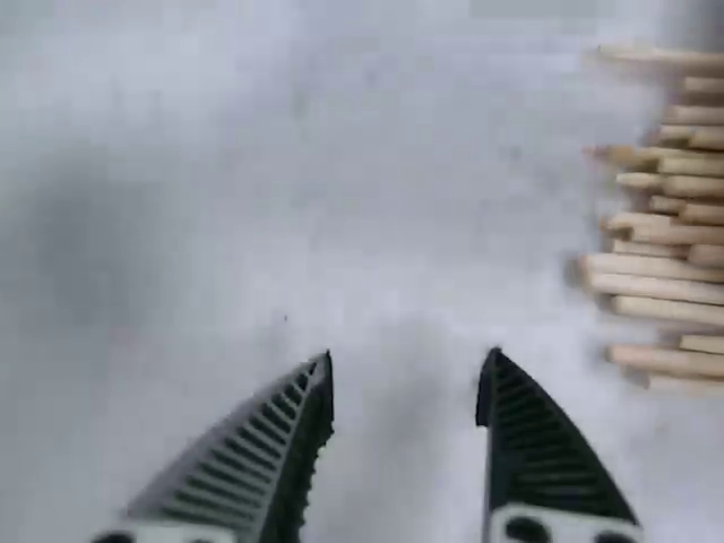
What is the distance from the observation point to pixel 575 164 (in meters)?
0.154

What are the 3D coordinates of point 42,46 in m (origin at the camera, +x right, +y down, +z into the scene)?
(-0.114, -0.079, 0.181)

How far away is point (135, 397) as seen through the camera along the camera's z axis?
6.14 inches

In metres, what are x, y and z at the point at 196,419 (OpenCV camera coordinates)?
(-0.050, 0.045, 0.155)

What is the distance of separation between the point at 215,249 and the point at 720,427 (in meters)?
0.154

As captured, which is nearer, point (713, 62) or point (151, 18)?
point (713, 62)

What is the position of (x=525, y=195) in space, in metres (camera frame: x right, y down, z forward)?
(0.049, -0.022, 0.155)

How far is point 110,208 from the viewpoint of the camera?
16.8 cm

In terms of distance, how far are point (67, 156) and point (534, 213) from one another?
0.156 m

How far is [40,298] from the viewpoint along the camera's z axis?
0.167 meters

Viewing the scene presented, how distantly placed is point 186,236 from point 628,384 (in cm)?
14.0

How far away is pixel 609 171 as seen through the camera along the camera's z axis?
153mm

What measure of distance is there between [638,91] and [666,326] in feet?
0.230

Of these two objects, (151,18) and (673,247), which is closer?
(673,247)

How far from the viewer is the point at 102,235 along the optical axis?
0.169 metres

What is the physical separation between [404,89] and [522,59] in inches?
1.48

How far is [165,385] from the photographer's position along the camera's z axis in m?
0.156

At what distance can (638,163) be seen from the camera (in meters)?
0.150

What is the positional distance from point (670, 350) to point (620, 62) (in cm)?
8.7

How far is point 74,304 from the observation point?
165 mm
